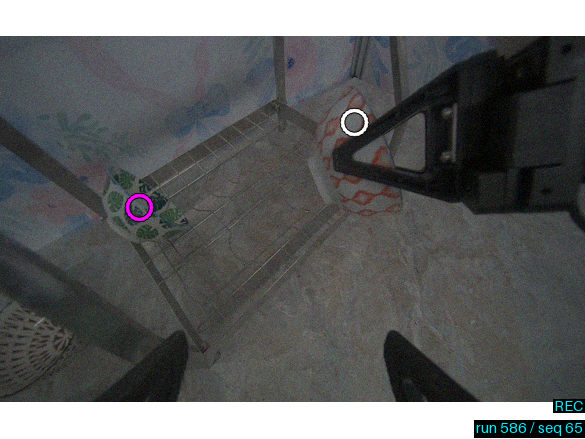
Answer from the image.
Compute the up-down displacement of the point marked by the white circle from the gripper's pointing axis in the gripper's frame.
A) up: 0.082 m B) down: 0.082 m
A) up: 0.082 m
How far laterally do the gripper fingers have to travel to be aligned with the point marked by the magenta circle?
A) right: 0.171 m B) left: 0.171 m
B) left: 0.171 m
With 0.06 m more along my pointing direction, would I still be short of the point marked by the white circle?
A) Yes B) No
A) Yes
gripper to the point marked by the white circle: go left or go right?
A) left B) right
B) right
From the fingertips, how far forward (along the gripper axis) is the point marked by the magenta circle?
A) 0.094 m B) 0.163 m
B) 0.163 m
